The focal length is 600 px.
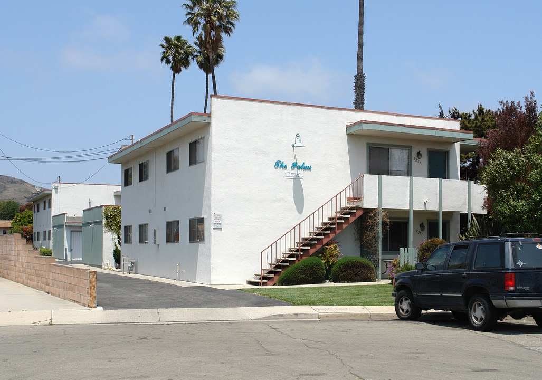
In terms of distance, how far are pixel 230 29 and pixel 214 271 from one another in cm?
2292

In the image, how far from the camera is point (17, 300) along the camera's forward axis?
1636 cm

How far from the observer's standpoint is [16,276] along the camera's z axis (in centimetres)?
2297

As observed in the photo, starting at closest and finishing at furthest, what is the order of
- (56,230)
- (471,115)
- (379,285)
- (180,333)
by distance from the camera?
1. (180,333)
2. (379,285)
3. (471,115)
4. (56,230)

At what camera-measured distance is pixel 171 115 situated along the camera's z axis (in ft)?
174

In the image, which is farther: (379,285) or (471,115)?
(471,115)

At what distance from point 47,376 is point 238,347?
127 inches

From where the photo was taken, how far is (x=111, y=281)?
23547mm

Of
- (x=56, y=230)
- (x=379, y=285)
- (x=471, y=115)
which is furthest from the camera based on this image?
(x=56, y=230)

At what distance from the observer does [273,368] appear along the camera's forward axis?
26.6 feet

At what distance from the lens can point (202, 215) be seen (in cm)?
2267

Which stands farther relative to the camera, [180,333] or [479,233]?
[479,233]

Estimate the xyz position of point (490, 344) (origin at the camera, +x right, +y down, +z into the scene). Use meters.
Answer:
(3.72, 2.63, 10.24)

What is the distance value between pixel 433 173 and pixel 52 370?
2090 cm

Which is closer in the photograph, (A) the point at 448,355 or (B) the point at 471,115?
(A) the point at 448,355

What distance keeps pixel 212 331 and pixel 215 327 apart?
739mm

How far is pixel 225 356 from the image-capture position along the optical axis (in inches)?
353

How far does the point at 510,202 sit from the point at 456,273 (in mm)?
8544

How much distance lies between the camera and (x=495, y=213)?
20.8 m

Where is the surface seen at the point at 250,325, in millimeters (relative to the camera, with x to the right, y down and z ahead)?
(-432, 2914, 12984)

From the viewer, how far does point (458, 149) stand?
1054 inches

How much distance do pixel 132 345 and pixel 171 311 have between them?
4204 mm

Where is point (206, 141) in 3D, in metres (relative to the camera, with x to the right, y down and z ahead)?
(-2.39, -1.82, 22.44)
